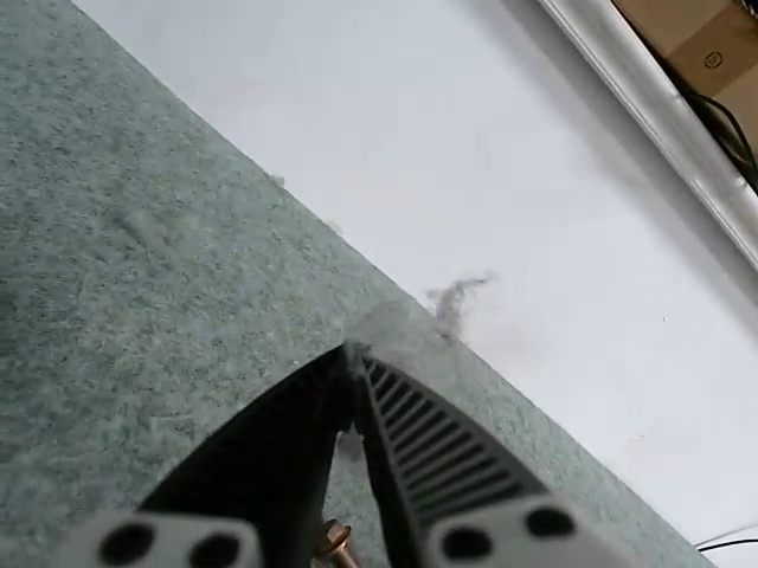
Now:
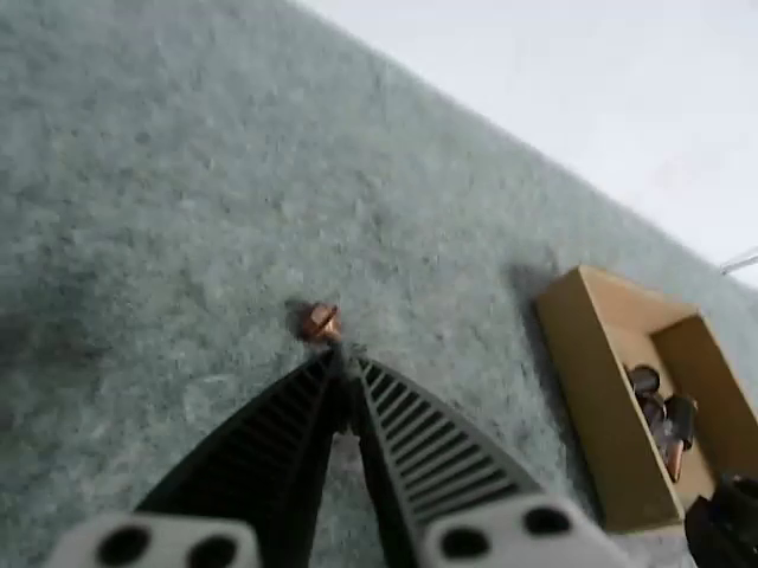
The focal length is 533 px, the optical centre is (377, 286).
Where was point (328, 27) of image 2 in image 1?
[371, 264]
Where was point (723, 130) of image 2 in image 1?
[695, 414]
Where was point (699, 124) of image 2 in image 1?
[674, 405]
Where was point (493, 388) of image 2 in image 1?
out of view
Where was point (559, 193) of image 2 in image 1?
[547, 442]
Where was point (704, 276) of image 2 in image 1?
[676, 551]
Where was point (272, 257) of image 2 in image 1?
hidden
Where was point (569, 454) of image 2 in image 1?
out of view
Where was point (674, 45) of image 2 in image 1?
[654, 336]
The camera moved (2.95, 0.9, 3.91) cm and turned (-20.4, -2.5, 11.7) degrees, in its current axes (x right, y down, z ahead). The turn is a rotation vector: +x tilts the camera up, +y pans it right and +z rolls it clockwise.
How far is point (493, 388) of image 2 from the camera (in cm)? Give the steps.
Match in image 1: out of view, so can't triangulate
Depth by eye ≈ 27.6 cm
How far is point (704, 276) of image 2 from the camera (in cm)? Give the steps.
Match in image 1: (676, 551)
Lens distortion: small
Without the rotation = (676, 551) rotated by (20.4, 2.5, -11.7) degrees = (707, 285)
Parallax in y = 285 − 276 = 9 px, too small to triangulate
Depth by eye ≈ 57.2 cm
